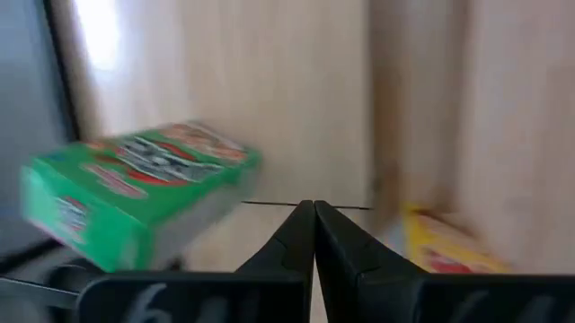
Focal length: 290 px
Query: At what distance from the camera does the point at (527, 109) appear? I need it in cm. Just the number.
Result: 21.0
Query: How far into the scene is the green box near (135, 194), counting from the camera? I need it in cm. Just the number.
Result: 13.8
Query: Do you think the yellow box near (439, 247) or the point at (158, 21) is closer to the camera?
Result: yellow box near (439, 247)
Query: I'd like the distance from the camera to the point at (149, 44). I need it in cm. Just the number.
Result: 24.6
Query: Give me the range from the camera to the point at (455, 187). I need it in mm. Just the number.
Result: 239
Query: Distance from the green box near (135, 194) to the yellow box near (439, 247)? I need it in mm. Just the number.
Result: 181
